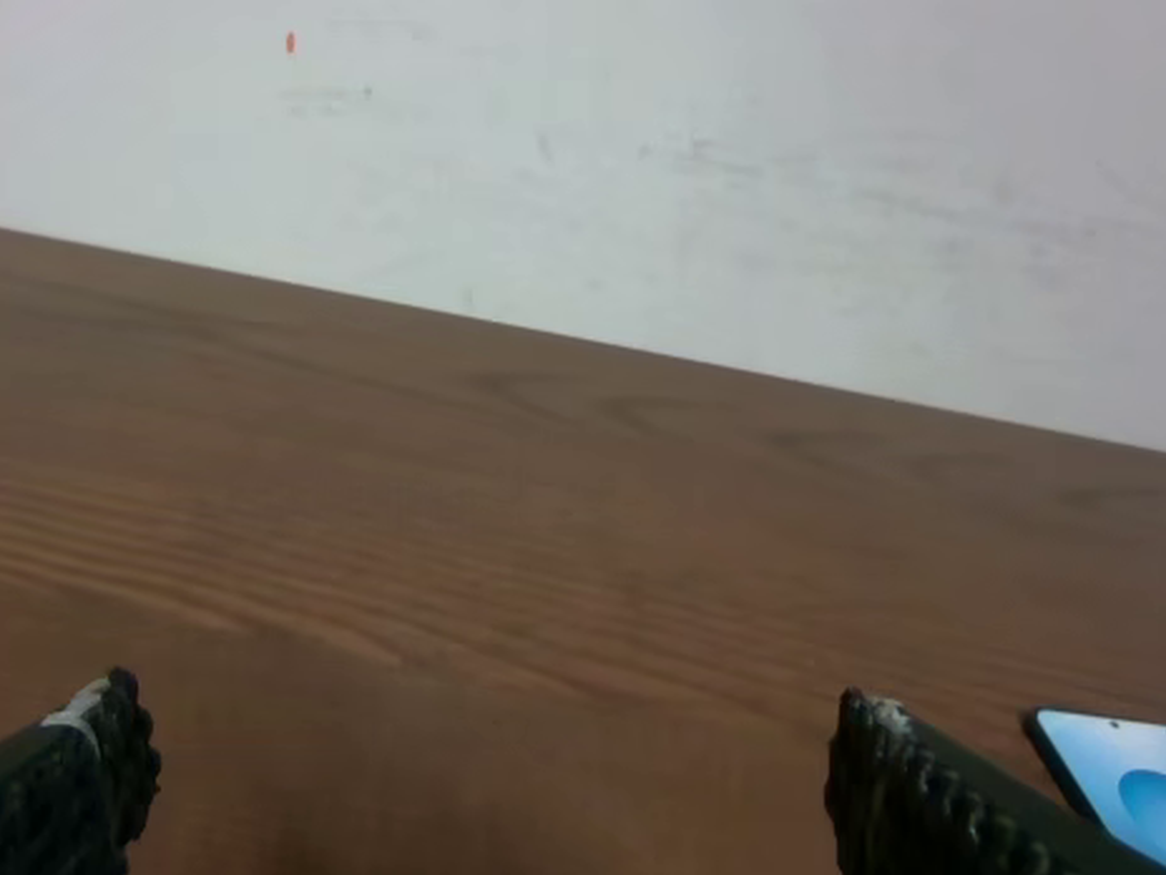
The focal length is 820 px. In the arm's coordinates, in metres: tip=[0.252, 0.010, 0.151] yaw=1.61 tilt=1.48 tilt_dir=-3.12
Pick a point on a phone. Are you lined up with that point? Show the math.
Phone: pixel (1137, 770)
Going straight down, the gripper lands: below the image
Error right in the image: about 0.281 m
Error up in the image: about 0.145 m
Image right, in the arm's axes = (cos(yaw), sin(yaw)) = (cos(1.61), sin(1.61)) = (-0.039, 0.999)
Image up, in the arm's axes = (-sin(yaw), cos(yaw)) = (-0.999, -0.039)
Move = error right * image right + error up * image up = 0.281 * (-0.039, 0.999) + 0.145 * (-0.999, -0.039) = (-0.156, 0.275) m
New position = tip + move = (0.252, 0.010) + (-0.156, 0.275) = (0.096, 0.285) m
Length of the move = sqrt((-0.156)^2 + 0.275^2) = 0.316 m
Lined up (within 0.02 m)? 0.316 >= 0.02, so no
